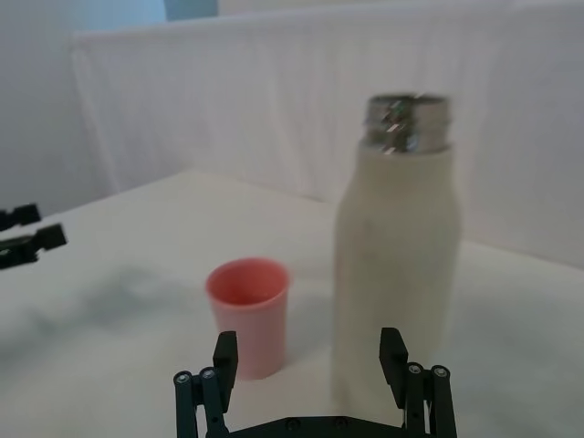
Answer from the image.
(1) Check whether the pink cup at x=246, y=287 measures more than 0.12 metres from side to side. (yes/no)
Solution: No.
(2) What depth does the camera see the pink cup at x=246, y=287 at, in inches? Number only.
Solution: 12.5
